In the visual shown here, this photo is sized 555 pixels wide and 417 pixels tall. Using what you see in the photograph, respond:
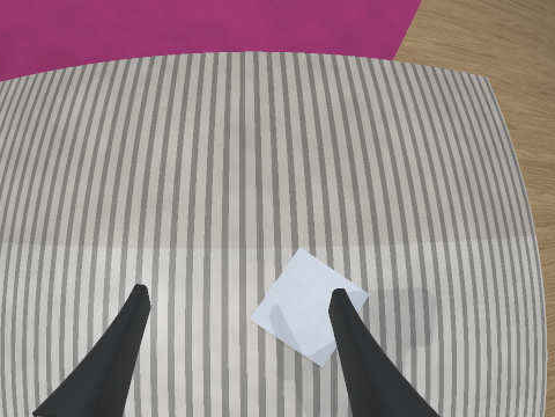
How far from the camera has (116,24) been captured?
523 mm

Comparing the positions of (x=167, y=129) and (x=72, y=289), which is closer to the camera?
(x=72, y=289)

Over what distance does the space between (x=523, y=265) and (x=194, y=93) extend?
383 millimetres

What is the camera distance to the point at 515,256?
0.928ft

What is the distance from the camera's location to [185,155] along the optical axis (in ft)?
0.94

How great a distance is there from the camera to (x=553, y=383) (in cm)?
105.1

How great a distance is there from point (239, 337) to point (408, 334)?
0.14 m

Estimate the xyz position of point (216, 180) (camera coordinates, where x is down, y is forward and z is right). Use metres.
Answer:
(-0.024, 0.281, -0.052)

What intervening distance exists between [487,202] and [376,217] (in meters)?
0.13

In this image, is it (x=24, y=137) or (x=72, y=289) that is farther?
(x=24, y=137)

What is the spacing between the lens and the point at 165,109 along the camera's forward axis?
0.30 metres

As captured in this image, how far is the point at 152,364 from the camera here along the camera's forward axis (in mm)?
228

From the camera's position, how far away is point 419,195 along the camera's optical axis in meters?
0.29

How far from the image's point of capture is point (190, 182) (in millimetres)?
279

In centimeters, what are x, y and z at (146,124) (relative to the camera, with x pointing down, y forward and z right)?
(-8.1, 29.4, -12.5)

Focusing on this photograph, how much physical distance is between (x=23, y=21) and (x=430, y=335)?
818 millimetres

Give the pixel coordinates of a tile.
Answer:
(305,306)
